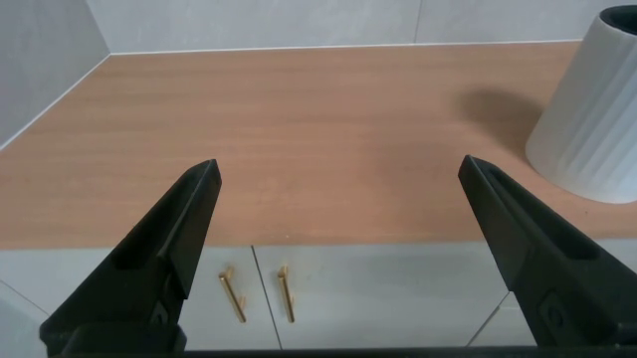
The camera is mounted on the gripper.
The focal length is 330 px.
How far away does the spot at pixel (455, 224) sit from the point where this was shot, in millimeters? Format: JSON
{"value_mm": 390}

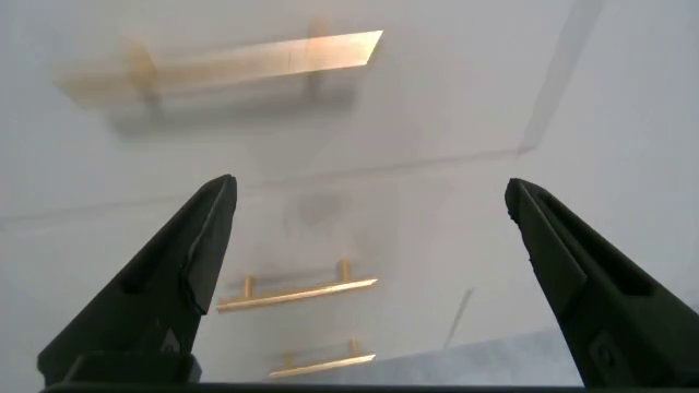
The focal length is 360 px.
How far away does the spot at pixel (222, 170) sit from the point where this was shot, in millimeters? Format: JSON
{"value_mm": 222}

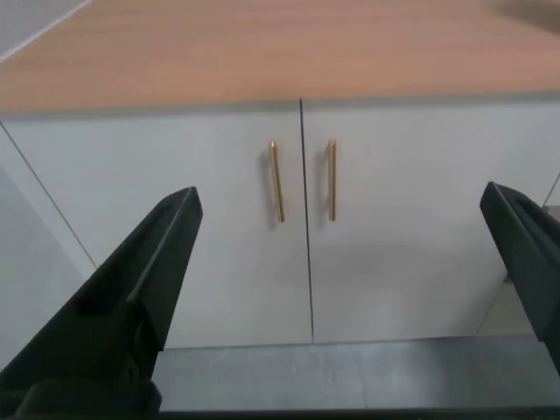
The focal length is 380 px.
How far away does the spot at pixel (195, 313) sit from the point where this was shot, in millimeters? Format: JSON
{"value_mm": 819}

